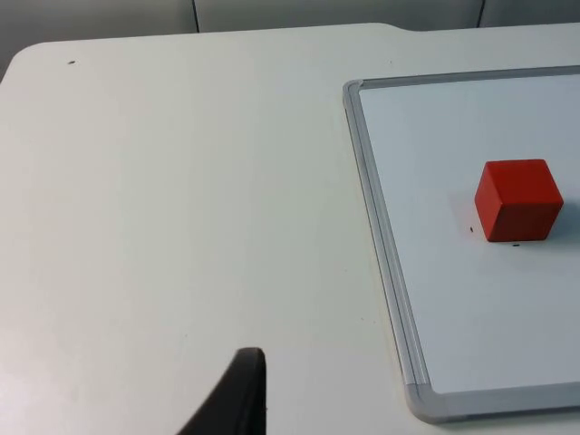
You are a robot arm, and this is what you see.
The true width of the red cube is 74 mm.
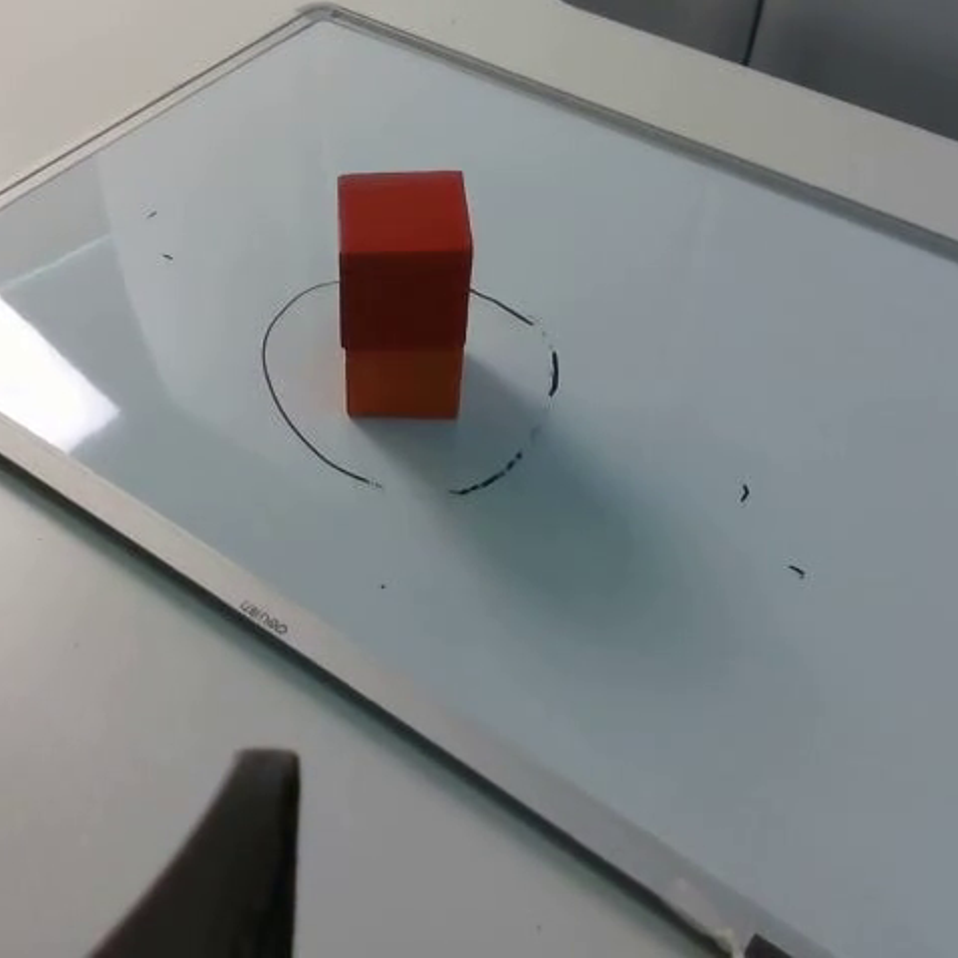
The true width of the orange cube @ (404, 382) is 47 mm.
